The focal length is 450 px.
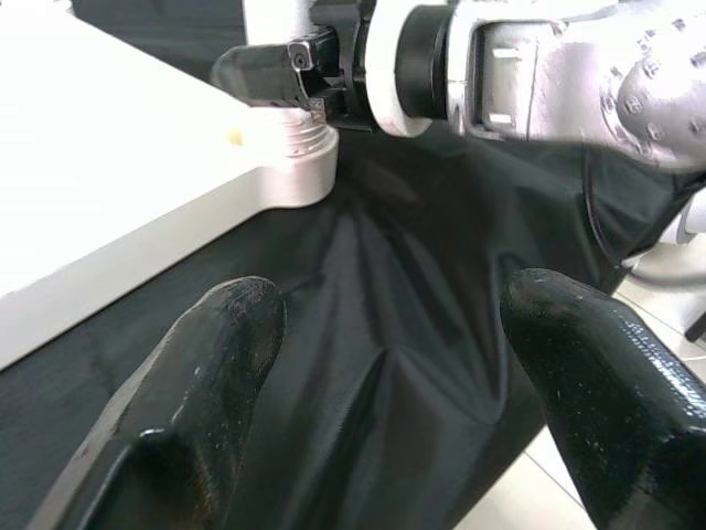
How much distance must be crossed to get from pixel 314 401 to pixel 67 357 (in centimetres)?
10.4

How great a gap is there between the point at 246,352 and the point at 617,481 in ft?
0.193

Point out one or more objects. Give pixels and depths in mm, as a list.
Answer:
- corner socket (292, 166): 232 mm

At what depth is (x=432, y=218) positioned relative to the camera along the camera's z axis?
25.0cm

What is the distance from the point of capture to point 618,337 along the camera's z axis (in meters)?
0.066

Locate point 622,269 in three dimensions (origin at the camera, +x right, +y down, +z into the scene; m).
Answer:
(0.146, 0.003, 0.244)

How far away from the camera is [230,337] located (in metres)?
0.071

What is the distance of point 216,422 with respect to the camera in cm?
6.2

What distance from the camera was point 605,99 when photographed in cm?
14.2

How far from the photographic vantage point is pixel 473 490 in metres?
0.172

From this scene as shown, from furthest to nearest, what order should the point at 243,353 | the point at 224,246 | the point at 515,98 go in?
the point at 224,246, the point at 515,98, the point at 243,353

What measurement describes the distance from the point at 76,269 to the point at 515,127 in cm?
18.0

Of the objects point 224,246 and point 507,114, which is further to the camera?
point 224,246

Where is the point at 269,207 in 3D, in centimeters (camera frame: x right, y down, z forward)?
(-4.9, -3.1, 24.8)

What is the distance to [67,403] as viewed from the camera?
16.8 cm

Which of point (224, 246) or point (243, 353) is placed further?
point (224, 246)

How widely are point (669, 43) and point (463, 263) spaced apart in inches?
4.82

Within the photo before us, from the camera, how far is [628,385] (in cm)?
6.1
